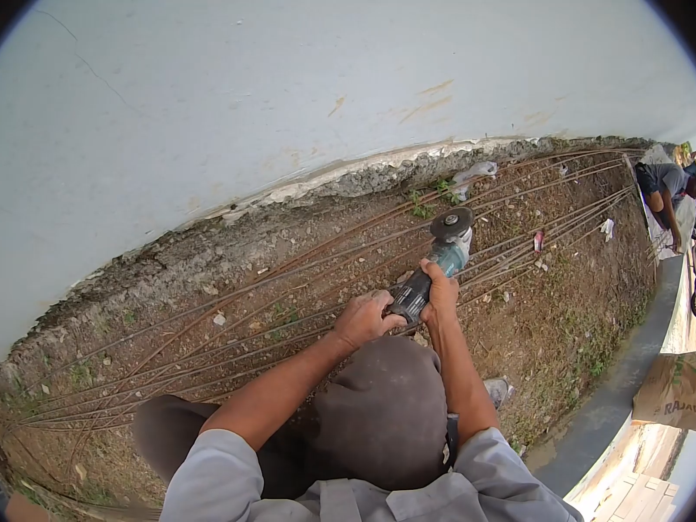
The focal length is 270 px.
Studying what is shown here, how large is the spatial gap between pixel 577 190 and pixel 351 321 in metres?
1.105

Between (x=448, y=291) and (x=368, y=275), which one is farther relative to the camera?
(x=368, y=275)

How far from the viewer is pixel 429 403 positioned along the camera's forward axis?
277mm

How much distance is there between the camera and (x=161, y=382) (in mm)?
570

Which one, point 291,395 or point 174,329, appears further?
point 174,329

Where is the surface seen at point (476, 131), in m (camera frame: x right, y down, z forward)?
(0.274, -0.280, 0.478)

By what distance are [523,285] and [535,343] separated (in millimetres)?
211

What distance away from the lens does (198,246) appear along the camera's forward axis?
54.7 cm

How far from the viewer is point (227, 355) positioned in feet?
2.011

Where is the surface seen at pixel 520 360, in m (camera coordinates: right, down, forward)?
(0.561, 0.312, 0.694)

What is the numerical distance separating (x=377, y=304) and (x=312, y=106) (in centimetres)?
31.2

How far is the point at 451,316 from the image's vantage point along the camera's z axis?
0.450m

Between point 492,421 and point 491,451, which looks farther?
point 492,421

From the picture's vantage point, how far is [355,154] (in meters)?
0.440

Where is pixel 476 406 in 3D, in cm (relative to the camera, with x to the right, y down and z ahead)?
(21.0, 23.1, 35.0)

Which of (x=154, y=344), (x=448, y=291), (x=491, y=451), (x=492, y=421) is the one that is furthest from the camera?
(x=154, y=344)

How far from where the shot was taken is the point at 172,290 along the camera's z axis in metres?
0.610

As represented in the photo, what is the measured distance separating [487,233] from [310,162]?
22.10 inches

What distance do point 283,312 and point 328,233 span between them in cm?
22.9

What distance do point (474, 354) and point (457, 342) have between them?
13.25 inches

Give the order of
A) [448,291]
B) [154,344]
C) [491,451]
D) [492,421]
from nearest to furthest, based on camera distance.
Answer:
[491,451], [492,421], [448,291], [154,344]

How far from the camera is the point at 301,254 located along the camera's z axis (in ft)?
2.176

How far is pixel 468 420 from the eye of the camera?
1.116 feet
